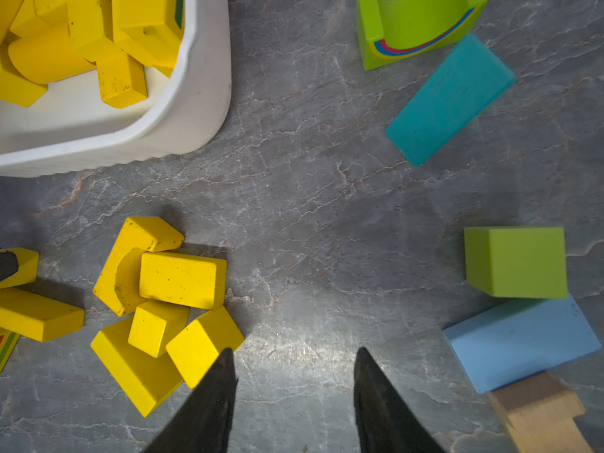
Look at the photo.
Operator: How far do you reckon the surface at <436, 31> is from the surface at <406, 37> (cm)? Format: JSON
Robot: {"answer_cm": 1.5}
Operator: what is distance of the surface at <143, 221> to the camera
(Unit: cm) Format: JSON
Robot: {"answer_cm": 17.0}
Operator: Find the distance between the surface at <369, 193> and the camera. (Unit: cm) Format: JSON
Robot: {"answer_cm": 16.3}
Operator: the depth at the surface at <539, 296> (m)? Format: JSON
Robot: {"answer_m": 0.121}
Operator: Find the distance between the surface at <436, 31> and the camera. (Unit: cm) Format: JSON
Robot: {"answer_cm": 14.2}
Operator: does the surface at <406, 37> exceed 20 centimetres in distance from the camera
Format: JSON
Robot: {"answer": false}
